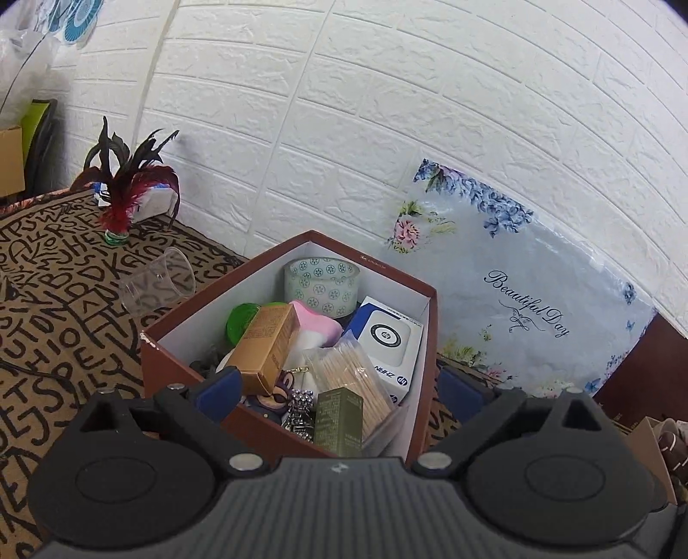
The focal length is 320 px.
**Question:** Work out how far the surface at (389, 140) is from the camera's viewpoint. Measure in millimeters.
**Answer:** 410 millimeters

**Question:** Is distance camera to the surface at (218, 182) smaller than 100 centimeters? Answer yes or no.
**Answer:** yes

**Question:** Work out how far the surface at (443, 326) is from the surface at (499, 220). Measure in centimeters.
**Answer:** 18.3 centimeters

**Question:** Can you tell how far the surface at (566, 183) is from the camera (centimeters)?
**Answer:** 35.8 centimeters

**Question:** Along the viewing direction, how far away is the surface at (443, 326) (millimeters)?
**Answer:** 477 millimeters

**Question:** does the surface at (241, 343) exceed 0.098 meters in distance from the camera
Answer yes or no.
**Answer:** yes

